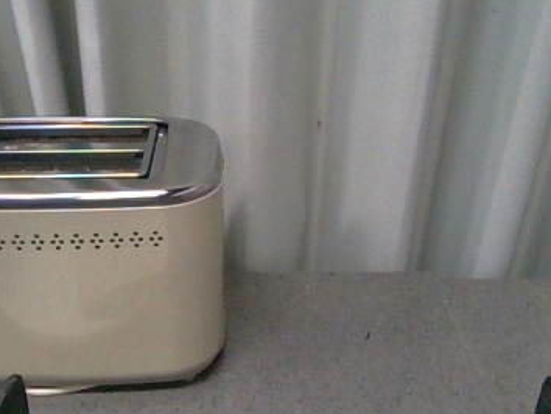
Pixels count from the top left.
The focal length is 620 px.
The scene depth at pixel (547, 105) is 60 centimeters.
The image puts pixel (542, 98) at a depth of 60 centimeters.
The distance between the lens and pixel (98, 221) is 41 centimeters.
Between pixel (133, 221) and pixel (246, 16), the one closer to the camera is pixel (133, 221).
